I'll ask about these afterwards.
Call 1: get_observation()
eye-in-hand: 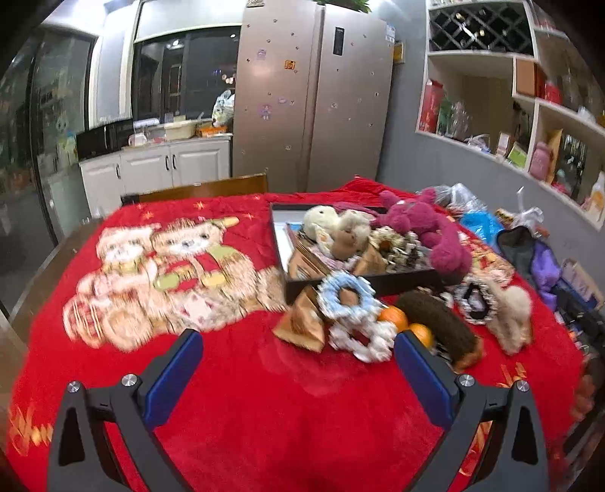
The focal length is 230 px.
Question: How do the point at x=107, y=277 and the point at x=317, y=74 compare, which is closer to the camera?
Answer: The point at x=107, y=277.

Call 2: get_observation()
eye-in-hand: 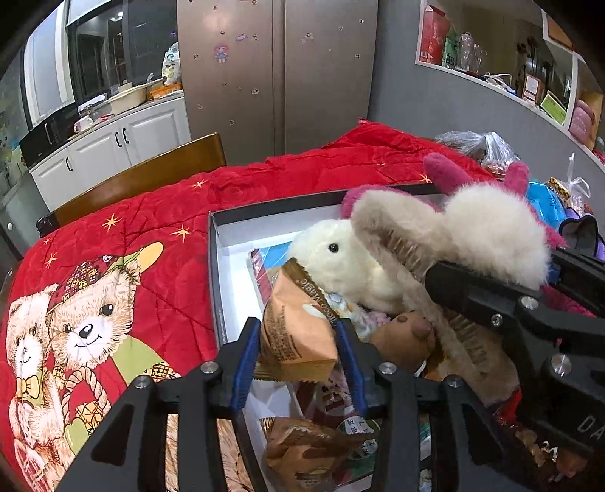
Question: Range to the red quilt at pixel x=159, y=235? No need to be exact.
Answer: About 0.22 meters.

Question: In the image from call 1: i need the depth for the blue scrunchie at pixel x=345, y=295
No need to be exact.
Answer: About 0.24 meters.

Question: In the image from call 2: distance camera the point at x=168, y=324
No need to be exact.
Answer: About 0.15 meters.

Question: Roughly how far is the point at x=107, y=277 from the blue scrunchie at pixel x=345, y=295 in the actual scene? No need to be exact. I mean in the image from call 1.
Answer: About 0.34 meters.

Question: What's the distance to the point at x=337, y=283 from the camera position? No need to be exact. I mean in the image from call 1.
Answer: About 0.25 meters.

